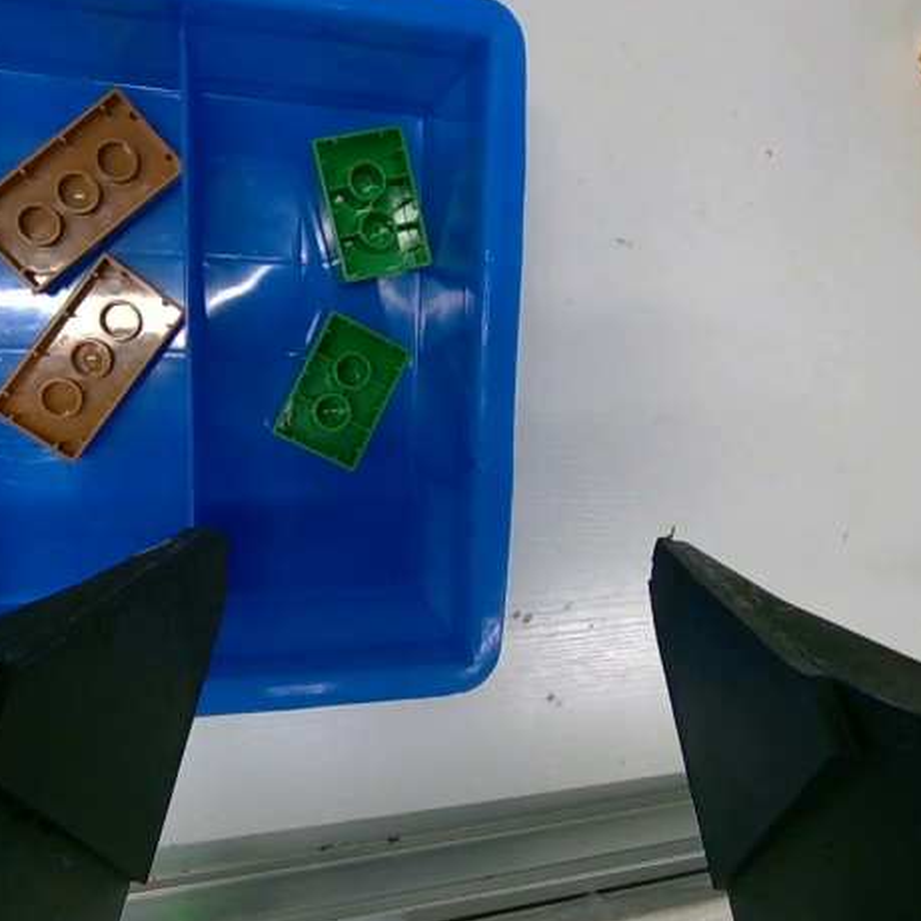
In this photo, is the gripper on the left or the right side of the shallow bright blue plastic tray at (370,568)?
Answer: Right.
So if the arm pushes the gripper 10 cm forward, do the fingertips end up past the shallow bright blue plastic tray at (370,568) or not? Answer yes or no.
Answer: Yes.
